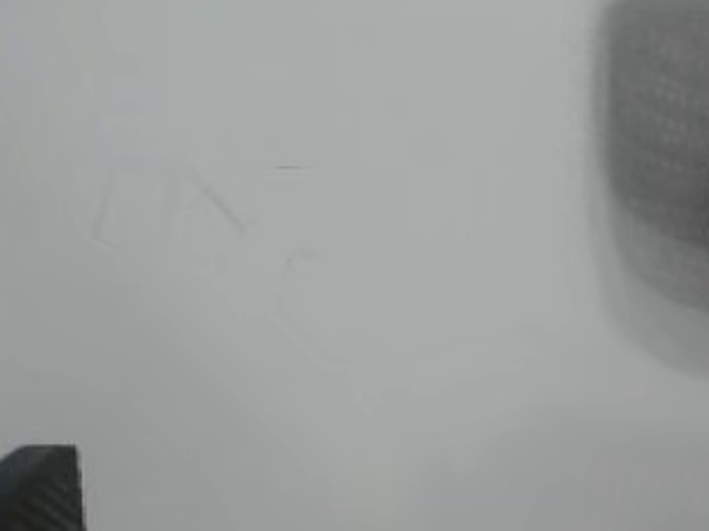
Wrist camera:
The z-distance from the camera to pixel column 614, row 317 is 42.1 cm.
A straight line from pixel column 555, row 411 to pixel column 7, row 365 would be 18.2 cm long.
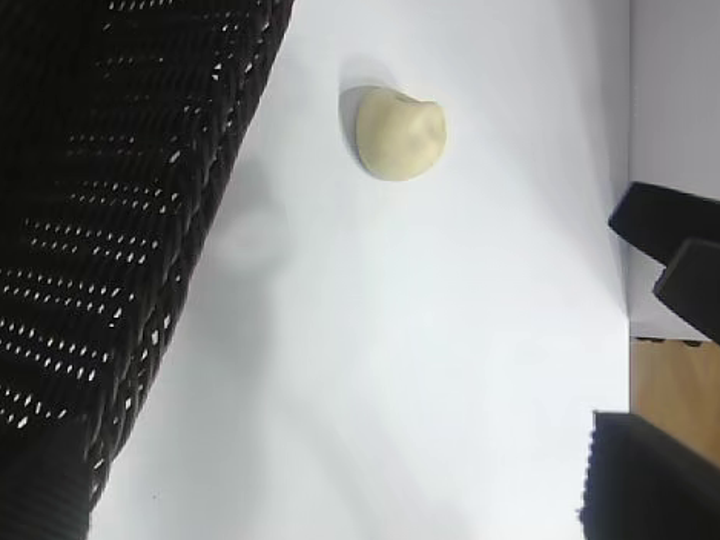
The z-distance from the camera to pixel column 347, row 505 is 46.8 cm.
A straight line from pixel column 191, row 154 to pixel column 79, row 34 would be 12.7 cm long.
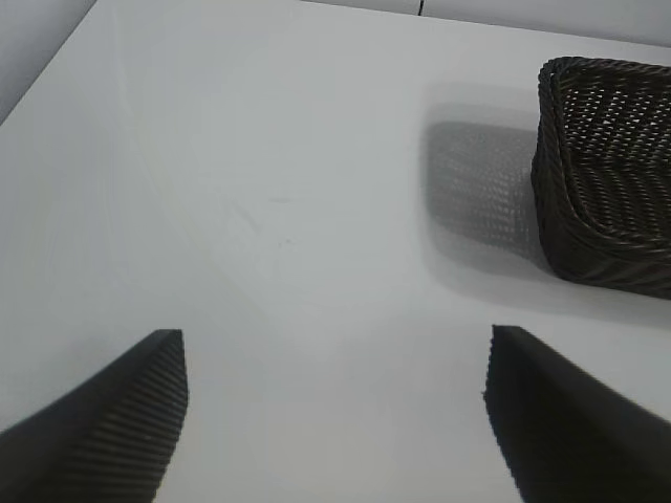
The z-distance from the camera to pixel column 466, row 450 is 34.2 cm.
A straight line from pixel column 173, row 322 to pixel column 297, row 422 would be 11.1 cm long.
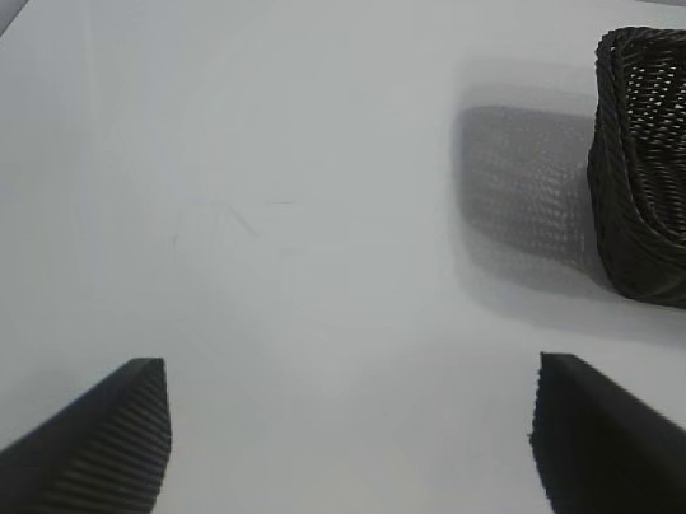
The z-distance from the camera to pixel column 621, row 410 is 9.8 cm.
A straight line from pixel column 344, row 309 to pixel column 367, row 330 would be 2.0 cm long.
